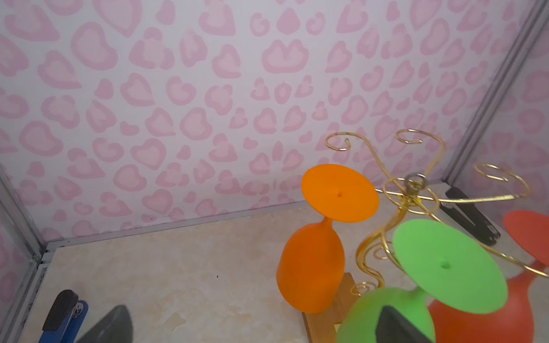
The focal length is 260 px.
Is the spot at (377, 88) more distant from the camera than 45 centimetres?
yes
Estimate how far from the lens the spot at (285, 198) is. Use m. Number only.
0.77
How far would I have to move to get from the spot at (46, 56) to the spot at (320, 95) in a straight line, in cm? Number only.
54
